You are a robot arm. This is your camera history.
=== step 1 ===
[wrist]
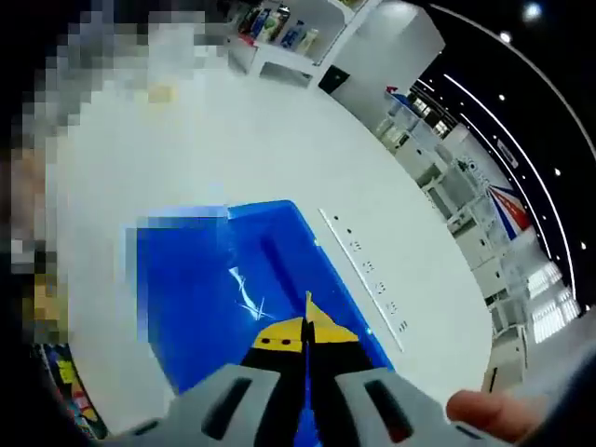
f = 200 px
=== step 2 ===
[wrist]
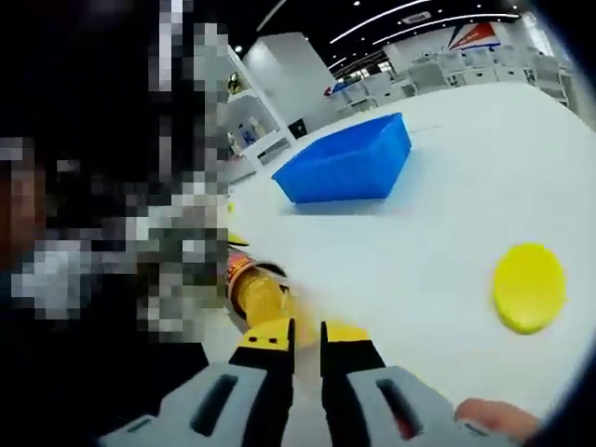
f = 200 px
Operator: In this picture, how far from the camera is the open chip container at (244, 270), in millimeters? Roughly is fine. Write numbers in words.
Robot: One hundred seventy-three millimetres.
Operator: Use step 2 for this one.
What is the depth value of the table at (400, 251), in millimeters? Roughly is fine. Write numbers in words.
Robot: One hundred seventy millimetres.
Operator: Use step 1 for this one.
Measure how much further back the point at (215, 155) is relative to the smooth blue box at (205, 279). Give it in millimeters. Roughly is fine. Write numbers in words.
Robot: One hundred thirteen millimetres.
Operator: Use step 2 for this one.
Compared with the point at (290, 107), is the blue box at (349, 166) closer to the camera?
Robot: Yep.
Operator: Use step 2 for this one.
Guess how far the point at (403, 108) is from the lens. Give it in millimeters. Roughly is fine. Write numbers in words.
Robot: Six hundred twelve millimetres.
